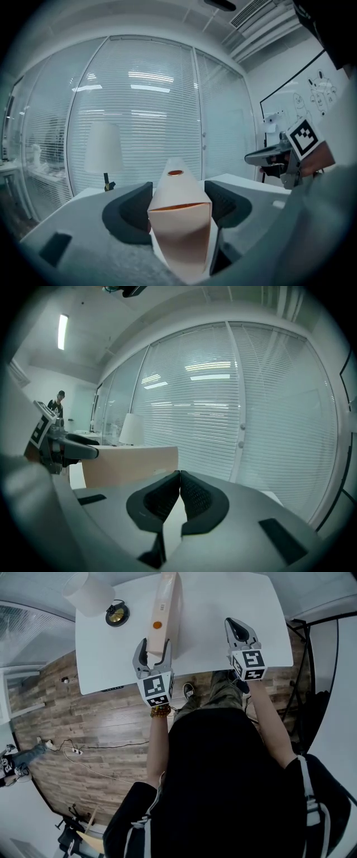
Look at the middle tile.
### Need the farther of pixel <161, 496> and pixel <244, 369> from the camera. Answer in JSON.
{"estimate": "pixel <244, 369>"}

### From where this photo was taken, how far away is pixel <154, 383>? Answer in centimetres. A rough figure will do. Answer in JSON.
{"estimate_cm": 78}

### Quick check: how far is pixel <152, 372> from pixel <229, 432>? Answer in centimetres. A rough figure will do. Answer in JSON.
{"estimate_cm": 95}

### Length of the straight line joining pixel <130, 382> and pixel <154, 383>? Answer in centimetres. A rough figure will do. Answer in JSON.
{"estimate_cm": 50}

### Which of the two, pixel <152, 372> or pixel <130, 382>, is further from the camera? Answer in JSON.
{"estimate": "pixel <130, 382>"}

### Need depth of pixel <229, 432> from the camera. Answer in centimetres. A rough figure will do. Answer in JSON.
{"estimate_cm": 47}

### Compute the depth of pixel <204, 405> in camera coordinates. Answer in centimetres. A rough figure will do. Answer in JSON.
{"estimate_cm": 55}

